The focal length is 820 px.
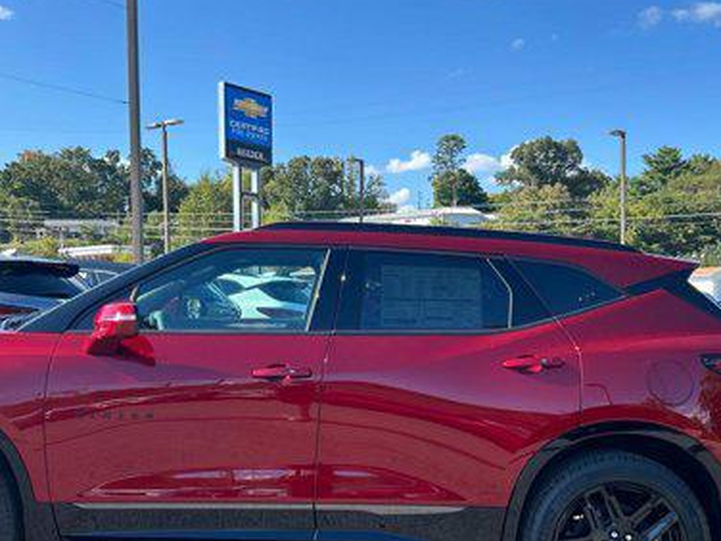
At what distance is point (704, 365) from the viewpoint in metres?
3.51

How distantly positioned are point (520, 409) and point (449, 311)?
1.69 ft

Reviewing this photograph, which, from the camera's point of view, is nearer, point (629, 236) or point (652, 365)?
point (652, 365)

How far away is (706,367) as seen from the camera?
11.5 feet

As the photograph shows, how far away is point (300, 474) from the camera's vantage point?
3338mm

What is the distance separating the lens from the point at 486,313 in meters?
3.58

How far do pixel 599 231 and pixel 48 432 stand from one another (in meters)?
73.7

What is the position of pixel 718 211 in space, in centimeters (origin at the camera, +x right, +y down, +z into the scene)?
(3431, -547, 8210)

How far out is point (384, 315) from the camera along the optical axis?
11.6 feet

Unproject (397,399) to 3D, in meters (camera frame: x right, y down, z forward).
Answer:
(0.15, 0.54, 3.37)

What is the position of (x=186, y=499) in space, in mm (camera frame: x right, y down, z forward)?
(-724, 956, 3324)

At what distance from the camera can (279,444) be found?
3.33m

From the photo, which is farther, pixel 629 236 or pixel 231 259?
pixel 629 236

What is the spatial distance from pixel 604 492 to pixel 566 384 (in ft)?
1.63

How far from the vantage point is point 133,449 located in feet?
10.9

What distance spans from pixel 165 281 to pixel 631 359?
2.02 metres

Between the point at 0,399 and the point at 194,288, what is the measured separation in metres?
0.94

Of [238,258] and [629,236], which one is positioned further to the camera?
[629,236]

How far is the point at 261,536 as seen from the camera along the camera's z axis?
3353 millimetres

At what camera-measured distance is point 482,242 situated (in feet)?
12.3

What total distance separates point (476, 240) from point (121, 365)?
5.44 feet
